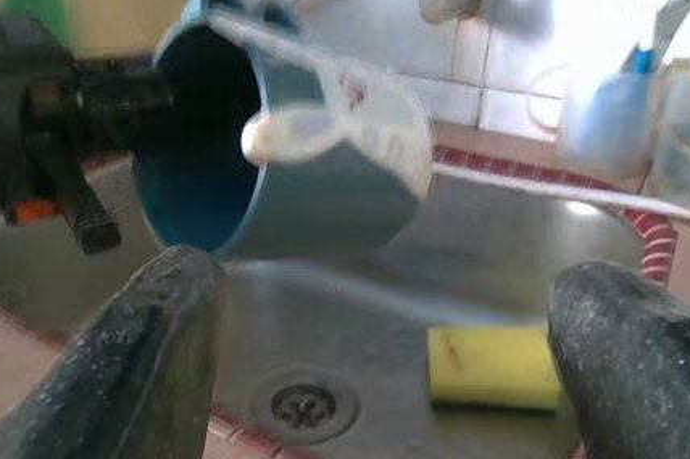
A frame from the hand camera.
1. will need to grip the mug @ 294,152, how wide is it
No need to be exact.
92 mm
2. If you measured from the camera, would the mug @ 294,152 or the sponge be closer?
The mug
